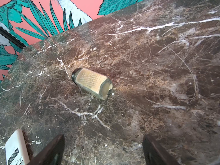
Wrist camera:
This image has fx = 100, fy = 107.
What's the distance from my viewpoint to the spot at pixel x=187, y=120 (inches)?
Close to 6 inches.
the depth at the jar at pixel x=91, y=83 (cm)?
It's 20 centimetres away.
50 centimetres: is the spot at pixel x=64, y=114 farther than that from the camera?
No
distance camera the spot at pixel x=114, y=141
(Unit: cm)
It's about 18 centimetres away.
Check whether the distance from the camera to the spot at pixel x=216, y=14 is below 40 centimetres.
Yes
